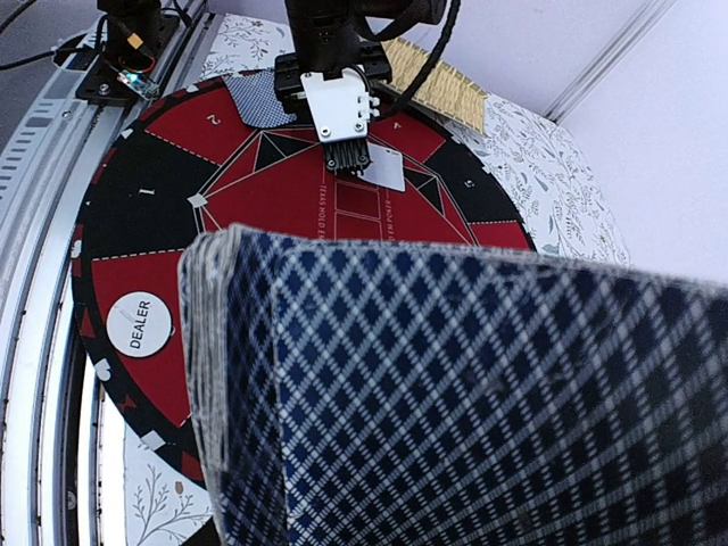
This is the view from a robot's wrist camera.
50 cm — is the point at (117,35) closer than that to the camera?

yes

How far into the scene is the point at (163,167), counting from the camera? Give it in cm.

29.8 cm

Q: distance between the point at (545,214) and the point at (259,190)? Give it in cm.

38.6 cm

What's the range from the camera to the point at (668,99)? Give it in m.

0.496 m

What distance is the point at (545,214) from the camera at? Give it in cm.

50.2 cm

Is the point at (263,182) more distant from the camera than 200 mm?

yes

